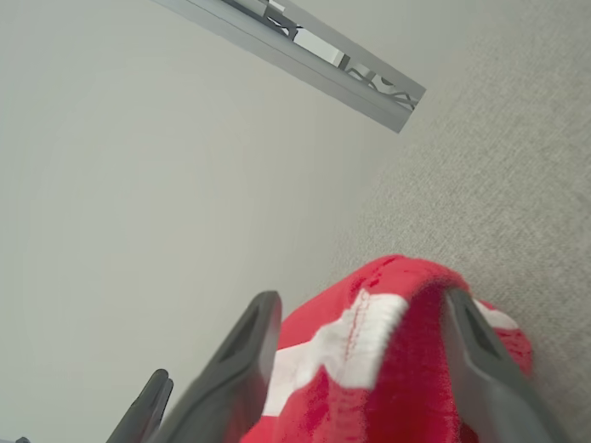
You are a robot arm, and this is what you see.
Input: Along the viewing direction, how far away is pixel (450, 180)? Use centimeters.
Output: About 19.4 cm.
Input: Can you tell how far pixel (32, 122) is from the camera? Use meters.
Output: I'd estimate 0.615 m.
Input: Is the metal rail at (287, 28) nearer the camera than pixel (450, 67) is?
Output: No.
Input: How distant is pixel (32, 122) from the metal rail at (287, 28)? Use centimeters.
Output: About 35.8 cm apart.
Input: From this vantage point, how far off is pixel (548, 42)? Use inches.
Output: Roughly 6.6 in from the viewpoint.
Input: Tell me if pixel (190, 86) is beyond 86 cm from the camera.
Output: No.
